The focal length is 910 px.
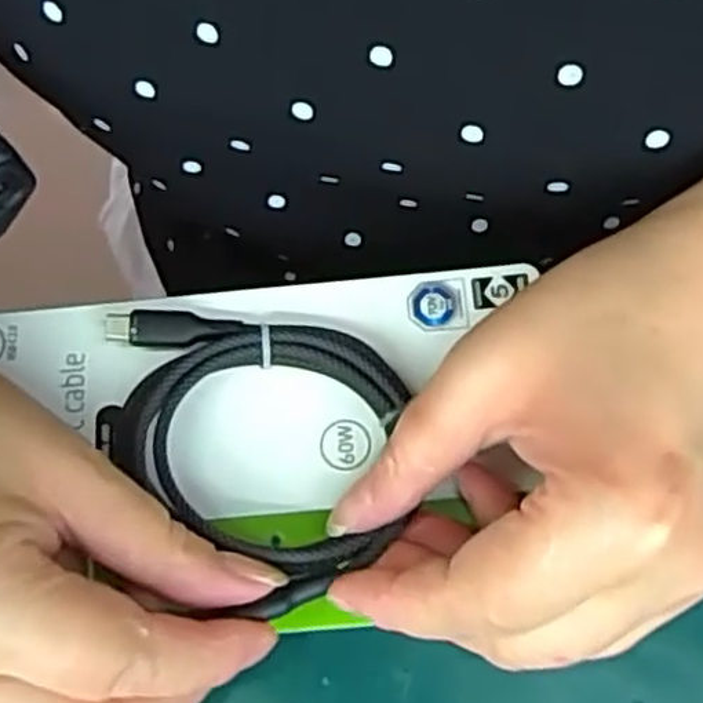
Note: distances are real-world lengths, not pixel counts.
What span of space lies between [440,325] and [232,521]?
83mm

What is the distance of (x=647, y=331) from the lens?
0.198 m

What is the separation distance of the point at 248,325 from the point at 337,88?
76 millimetres

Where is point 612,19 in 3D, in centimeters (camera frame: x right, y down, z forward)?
(5.8, -7.4, 19.9)

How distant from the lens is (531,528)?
18.8cm

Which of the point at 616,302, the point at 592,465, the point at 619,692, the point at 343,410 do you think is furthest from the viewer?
the point at 343,410

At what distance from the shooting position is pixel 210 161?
0.277 m

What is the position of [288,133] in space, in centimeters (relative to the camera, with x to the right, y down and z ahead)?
(-1.7, -6.1, 24.8)

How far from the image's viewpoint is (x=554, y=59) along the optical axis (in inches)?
8.17

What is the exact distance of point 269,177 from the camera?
0.920ft

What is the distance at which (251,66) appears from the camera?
0.229 meters

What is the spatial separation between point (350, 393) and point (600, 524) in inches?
3.98

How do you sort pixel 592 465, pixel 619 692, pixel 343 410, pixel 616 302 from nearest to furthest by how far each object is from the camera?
1. pixel 592 465
2. pixel 616 302
3. pixel 619 692
4. pixel 343 410

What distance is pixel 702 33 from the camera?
0.663 ft

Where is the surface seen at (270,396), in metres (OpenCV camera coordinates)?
(-0.024, 0.013, 0.268)

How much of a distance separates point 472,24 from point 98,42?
10.1 cm

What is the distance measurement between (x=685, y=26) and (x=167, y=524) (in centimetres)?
16.9

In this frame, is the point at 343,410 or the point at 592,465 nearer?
the point at 592,465

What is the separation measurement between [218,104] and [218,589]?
12.7 cm

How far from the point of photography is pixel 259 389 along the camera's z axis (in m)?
0.268

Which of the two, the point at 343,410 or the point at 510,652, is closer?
the point at 510,652

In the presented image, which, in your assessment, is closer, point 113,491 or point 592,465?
point 592,465

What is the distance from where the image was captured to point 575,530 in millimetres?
183
